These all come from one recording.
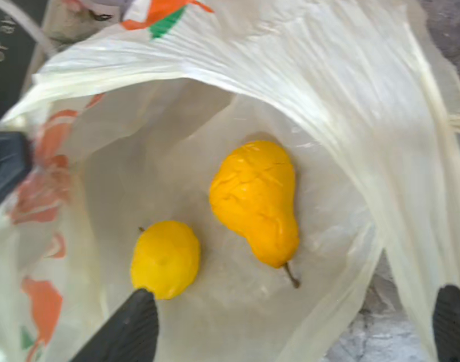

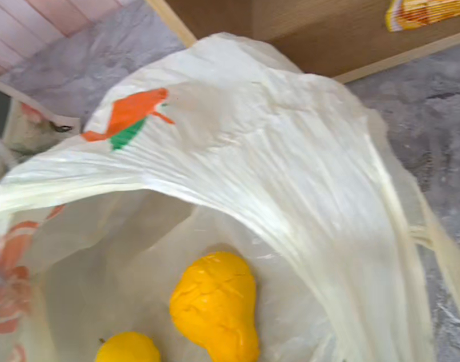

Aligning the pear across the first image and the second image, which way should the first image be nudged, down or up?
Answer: down
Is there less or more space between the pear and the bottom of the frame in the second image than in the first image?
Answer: less
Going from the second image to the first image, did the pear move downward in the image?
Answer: no
